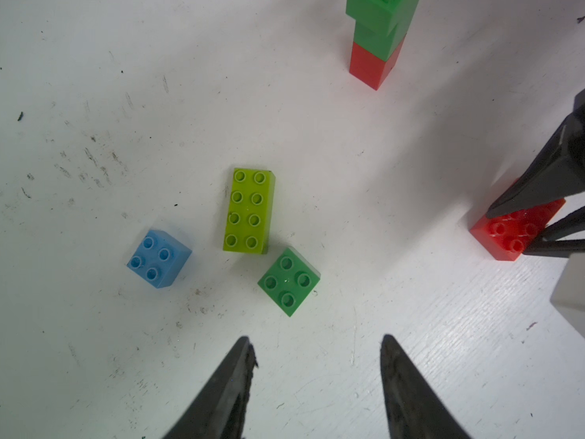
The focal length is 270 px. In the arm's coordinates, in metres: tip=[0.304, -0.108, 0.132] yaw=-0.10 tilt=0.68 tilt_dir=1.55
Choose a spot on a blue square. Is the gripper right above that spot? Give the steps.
Blue square: pixel (158, 258)
Where the gripper would land: (327, 298)
Offset right in the image ≈ -0.129 m
Offset up in the image ≈ 0.030 m
Image right, in the arm's axes = (cos(yaw), sin(yaw)) = (cos(-0.10), sin(-0.10)) = (0.995, -0.100)
Image up, in the arm's axes = (-sin(yaw), cos(yaw)) = (0.100, 0.995)
Move = offset right × image right + offset up × image up = -0.129 × (0.995, -0.100) + 0.030 × (0.100, 0.995) = (-0.125, 0.043) m
Goal = tip + move = (0.304, -0.108) + (-0.125, 0.043) = (0.179, -0.065) m
Length of the move = √((-0.125)² + 0.043²) = 0.132 m
Lined up (within 0.02 m)? 0.132 ≥ 0.02, so no
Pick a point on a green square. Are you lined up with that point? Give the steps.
Green square: pixel (289, 281)
Where the gripper would land: (327, 298)
Offset right in the image ≈ -0.025 m
Offset up in the image ≈ 0.016 m
Image right, in the arm's axes = (cos(yaw), sin(yaw)) = (cos(-0.10), sin(-0.10)) = (0.995, -0.100)
Image up, in the arm's axes = (-sin(yaw), cos(yaw)) = (0.100, 0.995)
Move = offset right × image right + offset up × image up = -0.025 × (0.995, -0.100) + 0.016 × (0.100, 0.995) = (-0.023, 0.018) m
Goal = tip + move = (0.304, -0.108) + (-0.023, 0.018) = (0.281, -0.090) m
Length of the move = √((-0.023)² + 0.018²) = 0.029 m
Lined up (within 0.02 m)? 0.029 ≥ 0.02, so no
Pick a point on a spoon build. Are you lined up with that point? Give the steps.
Spoon build: pixel (374, 19)
Where the gripper would land: (327, 298)
Offset right in the image ≈ 0.033 m
Offset up in the image ≈ 0.166 m
Image right, in the arm's axes = (cos(yaw), sin(yaw)) = (cos(-0.10), sin(-0.10)) = (0.995, -0.100)
Image up, in the arm's axes = (-sin(yaw), cos(yaw)) = (0.100, 0.995)
Move = offset right × image right + offset up × image up = 0.033 × (0.995, -0.100) + 0.166 × (0.100, 0.995) = (0.049, 0.162) m
Goal = tip + move = (0.304, -0.108) + (0.049, 0.162) = (0.353, 0.054) m
Length of the move = √(0.049² + 0.162²) = 0.169 m
Lined up (within 0.02 m)? 0.169 ≥ 0.02, so no
